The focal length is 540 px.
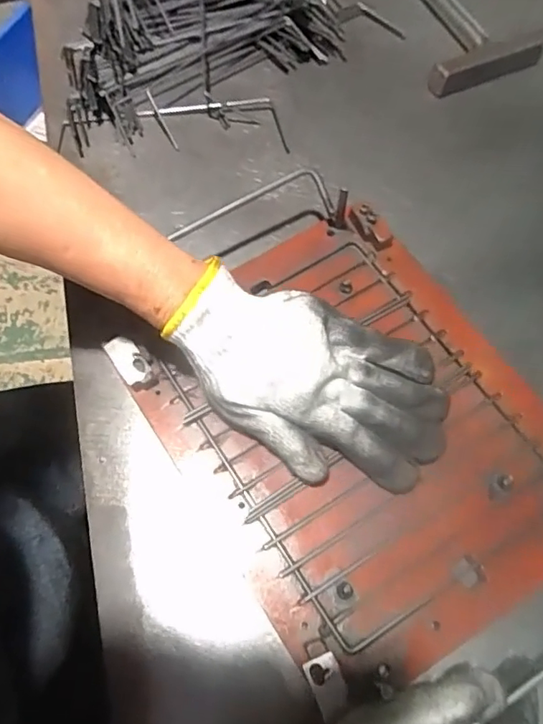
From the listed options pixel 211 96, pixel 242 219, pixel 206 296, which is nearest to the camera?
pixel 206 296

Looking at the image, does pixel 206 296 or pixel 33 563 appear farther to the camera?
pixel 33 563

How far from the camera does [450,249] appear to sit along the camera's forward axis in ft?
1.487

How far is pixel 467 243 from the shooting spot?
45.8 cm

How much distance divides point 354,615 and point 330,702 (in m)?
0.054

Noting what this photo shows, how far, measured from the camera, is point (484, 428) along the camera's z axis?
1.257 feet

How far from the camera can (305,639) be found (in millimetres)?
319

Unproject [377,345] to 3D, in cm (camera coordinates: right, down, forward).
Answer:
(7.2, -1.0, 37.7)

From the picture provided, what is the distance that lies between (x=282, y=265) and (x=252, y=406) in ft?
0.467

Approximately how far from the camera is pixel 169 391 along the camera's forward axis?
1.264ft

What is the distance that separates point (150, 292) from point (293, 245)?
0.160 m

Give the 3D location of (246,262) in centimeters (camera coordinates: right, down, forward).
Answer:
(-2.1, -7.8, 43.7)

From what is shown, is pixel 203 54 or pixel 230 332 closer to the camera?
pixel 230 332

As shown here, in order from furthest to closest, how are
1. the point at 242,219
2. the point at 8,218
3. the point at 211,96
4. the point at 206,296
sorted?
the point at 211,96
the point at 242,219
the point at 206,296
the point at 8,218

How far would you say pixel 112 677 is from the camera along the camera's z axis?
0.317 meters

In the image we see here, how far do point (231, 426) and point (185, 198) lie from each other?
21.9 cm

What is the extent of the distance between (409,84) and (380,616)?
475 mm

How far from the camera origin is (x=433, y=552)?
1.131ft

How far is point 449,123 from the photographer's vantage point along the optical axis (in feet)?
1.702

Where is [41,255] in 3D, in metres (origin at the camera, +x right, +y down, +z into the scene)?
(-0.133, -0.061, 0.307)

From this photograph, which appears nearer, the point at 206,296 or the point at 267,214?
the point at 206,296

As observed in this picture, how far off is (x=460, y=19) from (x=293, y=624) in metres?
0.572

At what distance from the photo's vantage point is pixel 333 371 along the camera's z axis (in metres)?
0.347
